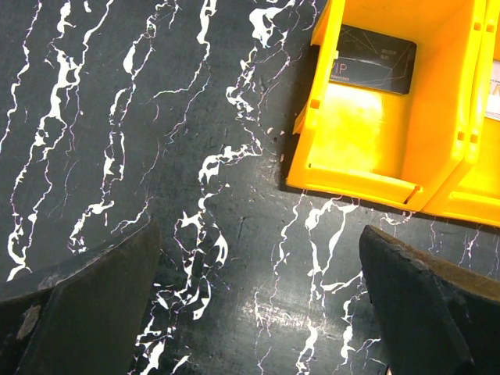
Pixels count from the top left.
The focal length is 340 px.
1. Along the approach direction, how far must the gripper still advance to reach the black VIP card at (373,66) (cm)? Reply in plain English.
The forward offset of the black VIP card at (373,66) from the gripper's fingertips along the gripper's pointing direction is 21.8 cm.
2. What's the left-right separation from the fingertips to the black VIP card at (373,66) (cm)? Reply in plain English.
The side offset from the fingertips to the black VIP card at (373,66) works out to 10.9 cm to the right.
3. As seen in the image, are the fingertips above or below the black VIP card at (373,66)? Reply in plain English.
In the image, the fingertips are below the black VIP card at (373,66).
